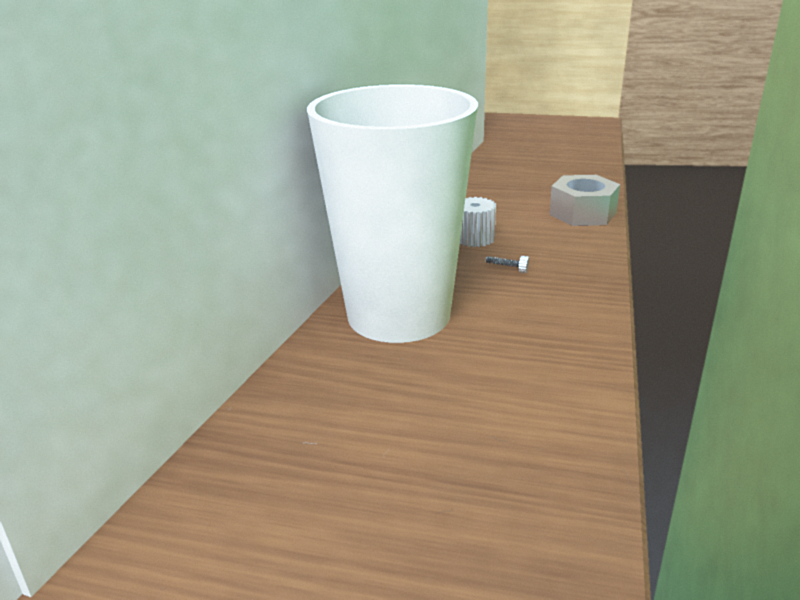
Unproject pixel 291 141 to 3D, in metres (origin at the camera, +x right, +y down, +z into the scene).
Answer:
(-0.049, -0.072, 0.331)

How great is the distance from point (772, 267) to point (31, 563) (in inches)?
21.26

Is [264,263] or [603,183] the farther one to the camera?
[603,183]

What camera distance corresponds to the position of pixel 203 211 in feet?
0.915

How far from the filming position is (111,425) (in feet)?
0.822

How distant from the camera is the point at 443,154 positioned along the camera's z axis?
30.4cm

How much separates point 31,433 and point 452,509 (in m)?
0.139

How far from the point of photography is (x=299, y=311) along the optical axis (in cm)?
36.5

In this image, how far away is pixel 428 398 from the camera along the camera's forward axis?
0.314 meters

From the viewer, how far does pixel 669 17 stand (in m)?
2.850

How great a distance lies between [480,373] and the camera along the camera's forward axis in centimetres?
32.9

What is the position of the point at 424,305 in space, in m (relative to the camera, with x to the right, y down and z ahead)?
(0.012, 0.003, 0.344)

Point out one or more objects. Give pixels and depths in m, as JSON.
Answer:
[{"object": "nut", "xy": [584, 203], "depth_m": 0.460}, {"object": "bolt", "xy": [515, 263], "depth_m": 0.412}]

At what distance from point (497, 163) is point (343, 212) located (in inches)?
11.21

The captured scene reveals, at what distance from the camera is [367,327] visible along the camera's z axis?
1.160ft

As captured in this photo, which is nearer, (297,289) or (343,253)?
(343,253)

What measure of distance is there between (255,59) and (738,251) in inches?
21.62

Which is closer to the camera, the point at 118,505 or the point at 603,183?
the point at 118,505
